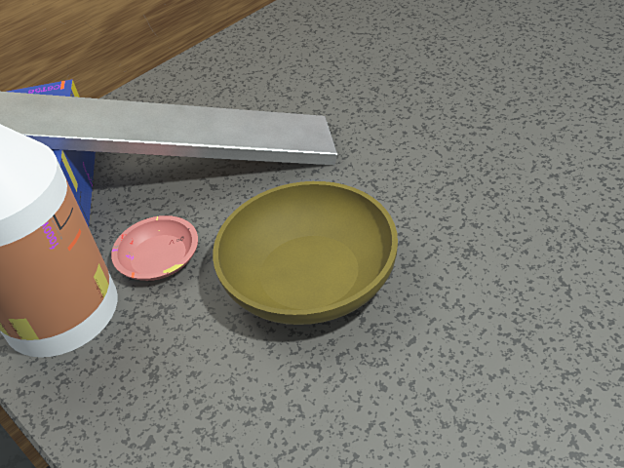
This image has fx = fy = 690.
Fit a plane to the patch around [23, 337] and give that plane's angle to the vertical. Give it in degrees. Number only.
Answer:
1
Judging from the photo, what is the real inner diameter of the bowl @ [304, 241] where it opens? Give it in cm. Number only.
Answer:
9.2
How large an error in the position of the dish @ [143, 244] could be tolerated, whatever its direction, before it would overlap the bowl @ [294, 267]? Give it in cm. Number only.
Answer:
2.0
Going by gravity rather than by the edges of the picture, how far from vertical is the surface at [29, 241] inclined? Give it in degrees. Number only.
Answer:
0
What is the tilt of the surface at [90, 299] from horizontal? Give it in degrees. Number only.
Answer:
90
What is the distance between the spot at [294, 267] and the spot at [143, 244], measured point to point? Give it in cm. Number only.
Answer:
9.6
